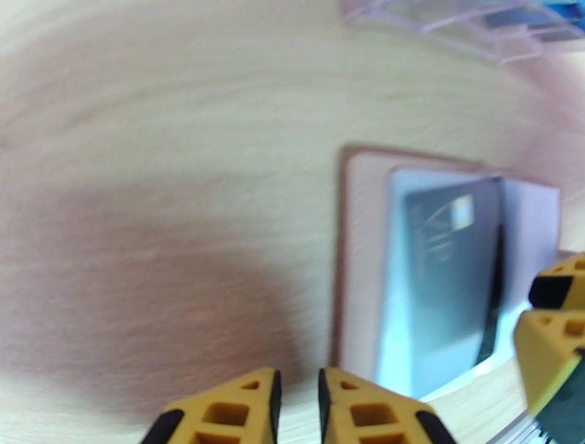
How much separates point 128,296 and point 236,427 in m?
0.050

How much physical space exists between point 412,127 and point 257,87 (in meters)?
0.057

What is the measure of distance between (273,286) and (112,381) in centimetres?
6.8

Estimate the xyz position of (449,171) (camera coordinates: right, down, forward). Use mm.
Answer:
(60, -22, 107)

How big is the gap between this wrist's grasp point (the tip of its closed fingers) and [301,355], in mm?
10

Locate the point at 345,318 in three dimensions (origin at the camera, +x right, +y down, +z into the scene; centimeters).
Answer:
(1.8, 3.1, 10.2)

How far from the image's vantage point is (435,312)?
0.361 ft

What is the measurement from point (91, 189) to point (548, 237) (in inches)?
8.68

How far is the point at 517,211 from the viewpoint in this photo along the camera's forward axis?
0.396ft

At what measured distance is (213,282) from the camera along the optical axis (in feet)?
0.289

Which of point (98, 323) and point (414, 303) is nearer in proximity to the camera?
point (98, 323)

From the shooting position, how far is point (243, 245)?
0.293ft

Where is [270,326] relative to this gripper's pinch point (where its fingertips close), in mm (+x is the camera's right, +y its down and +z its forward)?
(-10, -17, 4)

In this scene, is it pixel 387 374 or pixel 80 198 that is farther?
pixel 387 374

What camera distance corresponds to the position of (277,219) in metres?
0.091

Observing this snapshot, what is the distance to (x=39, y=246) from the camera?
0.232 ft

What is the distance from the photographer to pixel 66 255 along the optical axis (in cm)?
7.4

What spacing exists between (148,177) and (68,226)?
0.101 ft

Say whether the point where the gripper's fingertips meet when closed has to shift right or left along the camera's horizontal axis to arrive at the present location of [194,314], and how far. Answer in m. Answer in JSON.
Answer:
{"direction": "left", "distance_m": 0.033}

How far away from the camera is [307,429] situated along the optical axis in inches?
4.09

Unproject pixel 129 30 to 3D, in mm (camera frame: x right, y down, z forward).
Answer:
(-53, -63, 70)

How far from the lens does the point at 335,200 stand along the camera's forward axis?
0.096m

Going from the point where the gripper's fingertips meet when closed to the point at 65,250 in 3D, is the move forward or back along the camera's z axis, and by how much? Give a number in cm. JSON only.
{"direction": "back", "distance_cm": 1.7}

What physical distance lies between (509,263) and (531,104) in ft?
0.317
